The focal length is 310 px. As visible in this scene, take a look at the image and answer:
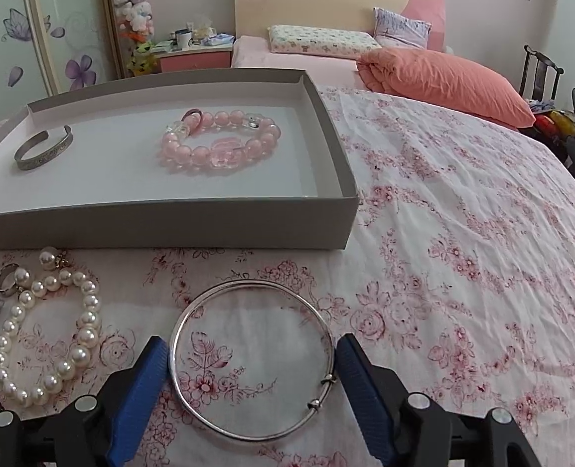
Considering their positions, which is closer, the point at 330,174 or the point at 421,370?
the point at 421,370

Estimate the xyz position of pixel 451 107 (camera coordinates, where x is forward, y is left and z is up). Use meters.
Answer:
(0.960, -0.618, 0.477)

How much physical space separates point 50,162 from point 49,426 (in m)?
0.243

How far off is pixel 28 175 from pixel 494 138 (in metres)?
0.511

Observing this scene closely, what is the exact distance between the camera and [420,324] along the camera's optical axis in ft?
0.437

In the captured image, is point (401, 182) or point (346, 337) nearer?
point (346, 337)

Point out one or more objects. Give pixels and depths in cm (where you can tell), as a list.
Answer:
- white pearl bracelet [50,334]
- pink crystal bracelet [221,142]
- tray [144,229]: 13.7 cm
- ring [7,279]
- silver cuff [45,149]: 22.3 cm
- thin silver bangle [254,361]

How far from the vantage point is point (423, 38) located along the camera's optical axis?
5.510 ft

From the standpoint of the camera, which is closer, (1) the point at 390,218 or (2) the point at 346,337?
(2) the point at 346,337

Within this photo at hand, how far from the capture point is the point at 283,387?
109mm

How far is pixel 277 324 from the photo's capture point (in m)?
0.129

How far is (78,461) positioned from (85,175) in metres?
0.209

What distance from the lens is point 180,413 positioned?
0.097 m

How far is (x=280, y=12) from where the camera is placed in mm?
1653

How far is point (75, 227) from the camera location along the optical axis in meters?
0.130

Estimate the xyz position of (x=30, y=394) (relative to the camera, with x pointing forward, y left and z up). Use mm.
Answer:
(83, 109, -67)

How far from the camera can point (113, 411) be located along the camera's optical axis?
60mm

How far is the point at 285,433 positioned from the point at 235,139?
0.183m
